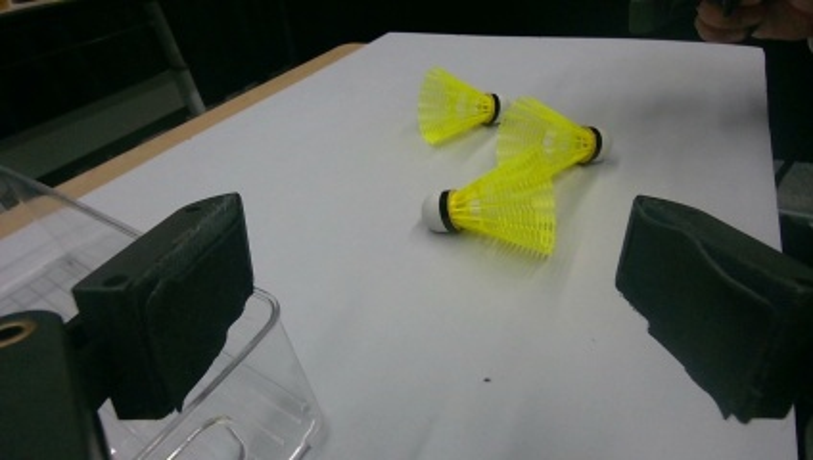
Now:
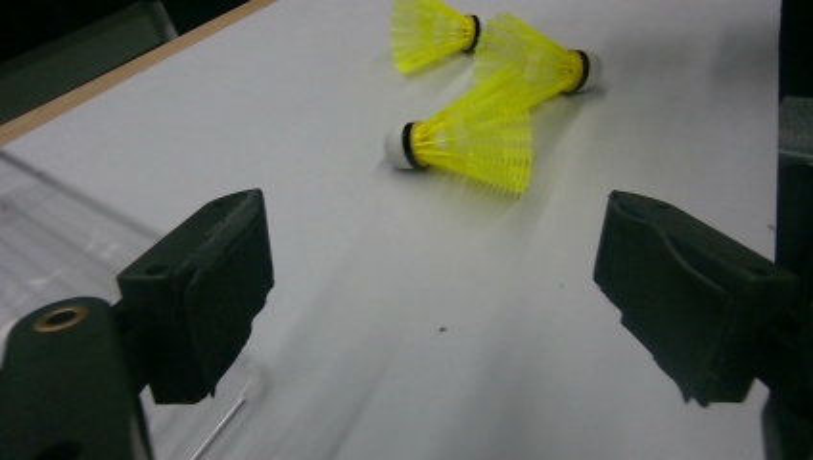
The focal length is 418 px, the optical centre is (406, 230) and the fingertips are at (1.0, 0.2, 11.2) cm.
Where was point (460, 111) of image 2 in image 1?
[492, 181]
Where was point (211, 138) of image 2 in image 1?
[255, 203]
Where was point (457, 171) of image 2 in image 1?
[488, 234]
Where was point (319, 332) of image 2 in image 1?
[372, 382]
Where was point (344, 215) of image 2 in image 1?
[386, 274]
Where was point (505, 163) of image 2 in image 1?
[534, 228]
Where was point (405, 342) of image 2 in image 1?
[453, 391]
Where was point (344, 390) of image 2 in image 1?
[400, 436]
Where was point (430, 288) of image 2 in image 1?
[471, 341]
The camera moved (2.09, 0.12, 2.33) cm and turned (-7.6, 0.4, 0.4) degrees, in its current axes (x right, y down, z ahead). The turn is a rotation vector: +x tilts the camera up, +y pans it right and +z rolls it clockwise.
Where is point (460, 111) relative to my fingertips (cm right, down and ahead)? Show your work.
In image 1: (492, 181)
Lens distortion: small
Corrected for the turn = (492, 181) rotated by (7.6, -0.4, -0.4) degrees = (491, 123)
Parallax in x = 491 - 460 = 31 px
Pixels from centre = 491 - 406 = 85 px
Depth = (focal length × move right - pixels from centre × move ahead) / parallax = (418 × 2.09 - 85 × 2.33) / 31 = (873.62 - 198.05) / 31 = 675.57 / 31 = 21.8 cm
Right of the camera = (x - centre x) × depth / focal length = (460 - 406) × 21.8 / 418 = 2.8 cm
Down from the camera = (y - centre y) × depth / focal length = (111 - 230) × 21.8 / 418 = -6.2 cm
From the fingertips = (right, down, depth) - fingertips = (2.8, -6.2, 21.8) - (1.0, 0.2, 11.2) = (1.8, -6.4, 10.6) cm
Between the fingers? no
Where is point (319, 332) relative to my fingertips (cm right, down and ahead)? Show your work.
In image 1: (372, 382)
Lens distortion: small
Corrected for the turn = (372, 382) rotated by (7.6, -0.4, -0.4) degrees = (371, 322)
Parallax in x = 371 - 319 = 52 px
Pixels from centre = 371 - 406 = -35 px
Depth = (focal length × move right - pixels from centre × move ahead) / parallax = (418 × 2.09 - (-35) × 2.33) / 52 = (873.62 - (-81.55)) / 52 = 955.17 / 52 = 18.4 cm
Right of the camera = (x - centre x) × depth / focal length = (319 - 406) × 18.4 / 418 = -3.8 cm
Down from the camera = (y - centre y) × depth / focal length = (332 - 230) × 18.4 / 418 = 4.5 cm
From the fingertips = (right, down, depth) - fingertips = (-3.8, 4.5, 18.4) - (1.0, 0.2, 11.2) = (-4.8, 4.3, 7.2) cm
Between the fingers? no
